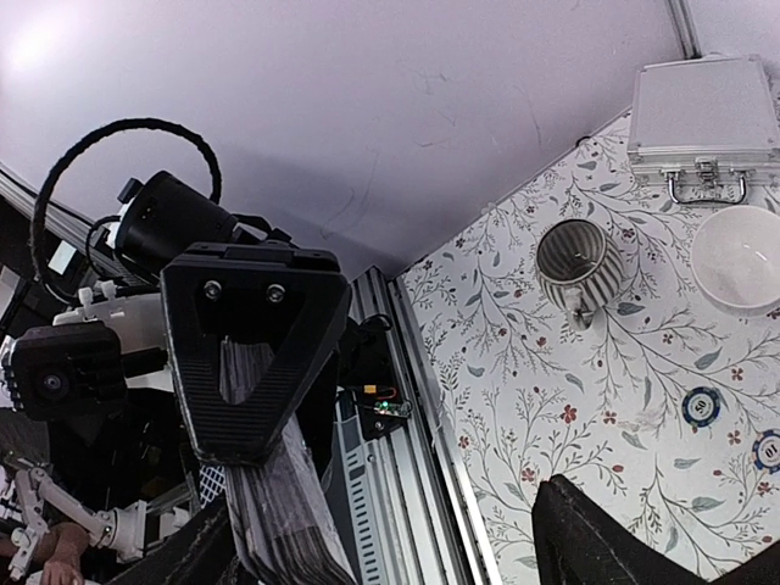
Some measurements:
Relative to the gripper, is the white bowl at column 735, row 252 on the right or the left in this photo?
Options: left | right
right
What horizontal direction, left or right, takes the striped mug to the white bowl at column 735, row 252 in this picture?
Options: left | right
right
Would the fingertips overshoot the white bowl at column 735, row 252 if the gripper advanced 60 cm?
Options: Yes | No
Yes
